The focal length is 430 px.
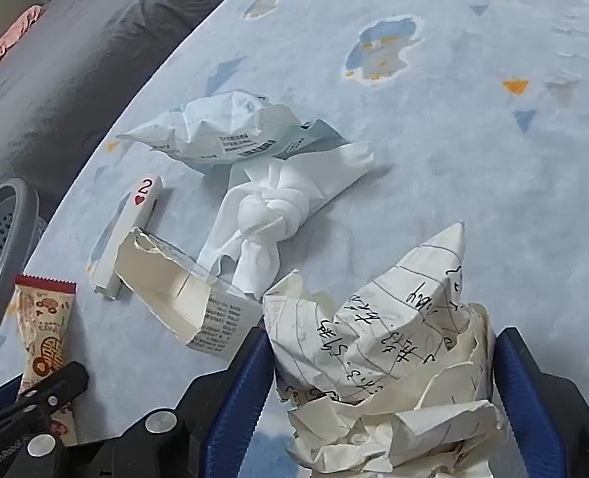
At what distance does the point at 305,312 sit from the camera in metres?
0.108

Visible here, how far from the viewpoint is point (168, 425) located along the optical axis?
78 mm

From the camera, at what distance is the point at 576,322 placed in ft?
0.456

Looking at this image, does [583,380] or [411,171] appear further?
[411,171]

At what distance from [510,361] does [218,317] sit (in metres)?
0.116

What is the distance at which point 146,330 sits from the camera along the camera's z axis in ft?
0.768

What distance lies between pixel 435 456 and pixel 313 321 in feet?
0.148

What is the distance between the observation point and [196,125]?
0.719 feet

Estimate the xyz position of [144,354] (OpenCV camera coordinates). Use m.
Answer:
(-0.086, 0.063, 0.226)

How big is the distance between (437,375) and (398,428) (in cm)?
1.6

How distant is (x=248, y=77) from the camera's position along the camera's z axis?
339 millimetres

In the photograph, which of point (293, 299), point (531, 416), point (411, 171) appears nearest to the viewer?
point (531, 416)

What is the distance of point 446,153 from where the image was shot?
211mm

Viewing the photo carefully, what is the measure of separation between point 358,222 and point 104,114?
594mm

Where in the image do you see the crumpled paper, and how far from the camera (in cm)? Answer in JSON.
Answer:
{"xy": [388, 377], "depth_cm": 9.6}

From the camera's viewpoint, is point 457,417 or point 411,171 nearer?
point 457,417

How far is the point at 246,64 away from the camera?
0.354m

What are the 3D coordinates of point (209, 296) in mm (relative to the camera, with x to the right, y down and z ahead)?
(-35, 23, 171)
